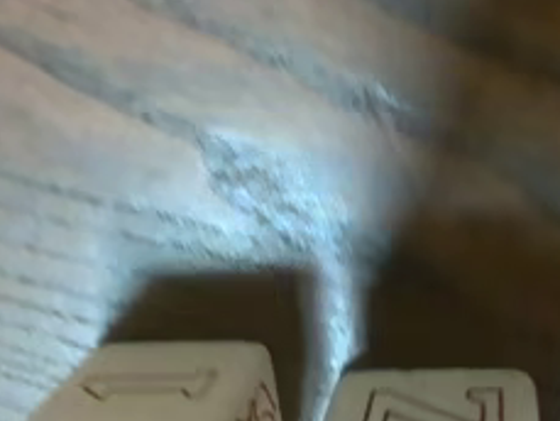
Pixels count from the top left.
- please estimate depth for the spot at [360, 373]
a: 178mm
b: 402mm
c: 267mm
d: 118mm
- d
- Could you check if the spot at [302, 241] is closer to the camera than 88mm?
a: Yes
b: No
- b
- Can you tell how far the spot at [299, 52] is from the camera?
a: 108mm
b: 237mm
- a
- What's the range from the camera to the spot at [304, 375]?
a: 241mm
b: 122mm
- b
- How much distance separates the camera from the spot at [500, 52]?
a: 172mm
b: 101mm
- b
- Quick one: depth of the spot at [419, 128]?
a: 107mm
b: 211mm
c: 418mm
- a
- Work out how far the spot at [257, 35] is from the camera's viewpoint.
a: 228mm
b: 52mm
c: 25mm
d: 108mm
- d
